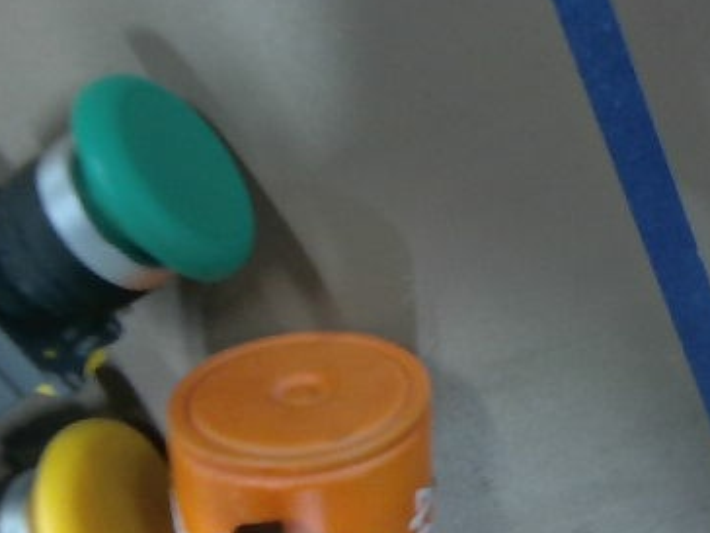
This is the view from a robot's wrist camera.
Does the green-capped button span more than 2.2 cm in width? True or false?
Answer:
True.
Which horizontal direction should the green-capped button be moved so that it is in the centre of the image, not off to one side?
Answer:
Right.
